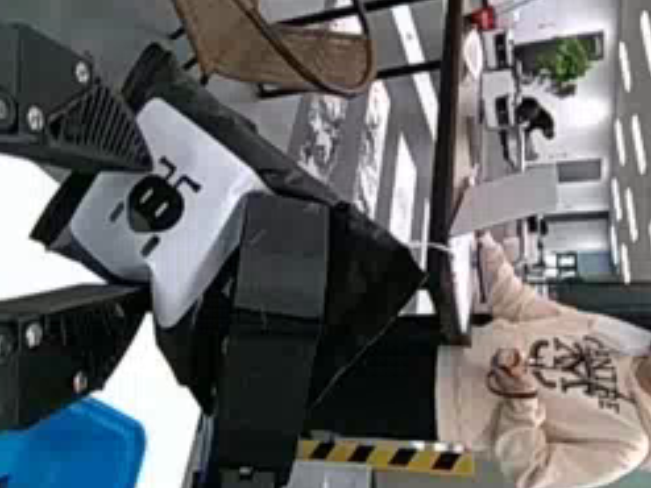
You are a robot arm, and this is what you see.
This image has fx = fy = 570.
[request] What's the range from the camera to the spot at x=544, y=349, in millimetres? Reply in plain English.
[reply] The distance between the lens and the spot at x=544, y=349 is 1571 millimetres.
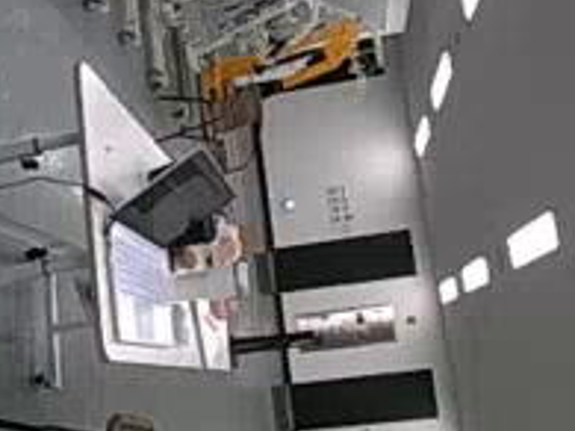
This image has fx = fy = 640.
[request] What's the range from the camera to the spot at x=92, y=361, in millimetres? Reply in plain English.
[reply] The distance between the lens and the spot at x=92, y=361 is 2795 millimetres.
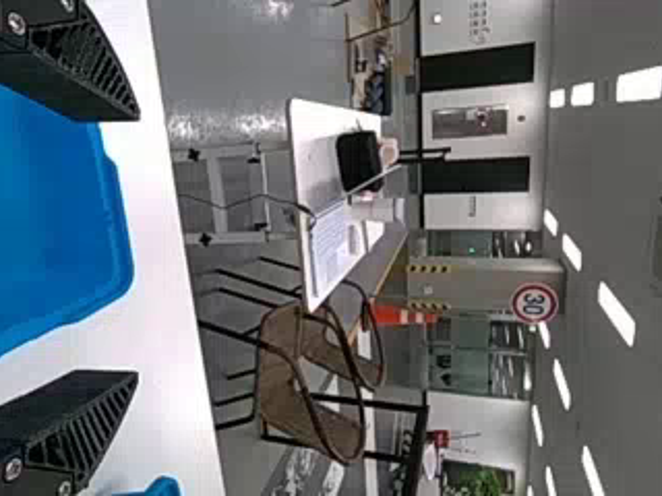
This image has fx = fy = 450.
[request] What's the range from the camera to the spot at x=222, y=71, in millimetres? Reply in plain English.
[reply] The distance between the lens and the spot at x=222, y=71 is 2273 millimetres.
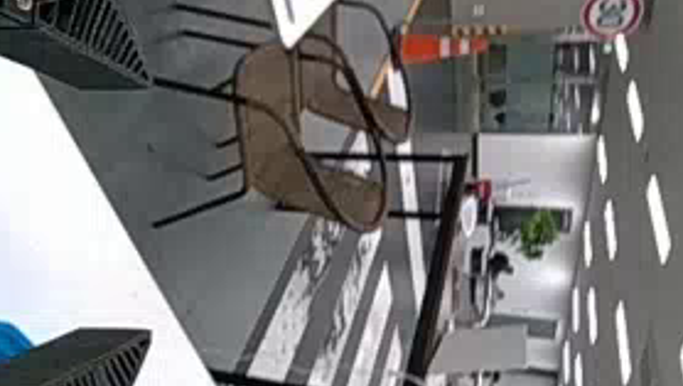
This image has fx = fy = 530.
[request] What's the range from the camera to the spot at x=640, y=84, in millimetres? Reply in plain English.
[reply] The distance between the lens and the spot at x=640, y=84 is 7537 millimetres.
